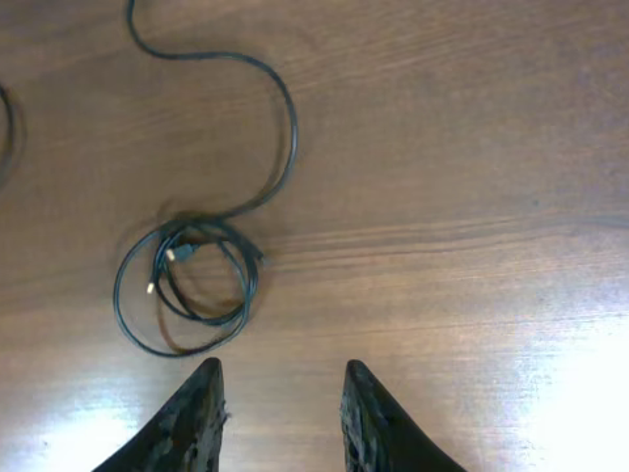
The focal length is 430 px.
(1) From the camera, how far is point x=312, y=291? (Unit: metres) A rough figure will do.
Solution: about 0.44 metres
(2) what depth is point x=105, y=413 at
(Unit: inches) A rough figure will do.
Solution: about 20 inches
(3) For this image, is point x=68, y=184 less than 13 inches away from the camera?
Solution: no
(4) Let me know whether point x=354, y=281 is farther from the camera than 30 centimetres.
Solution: yes
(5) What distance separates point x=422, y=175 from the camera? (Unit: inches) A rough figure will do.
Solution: about 16 inches
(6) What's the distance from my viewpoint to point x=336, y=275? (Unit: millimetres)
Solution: about 429 millimetres
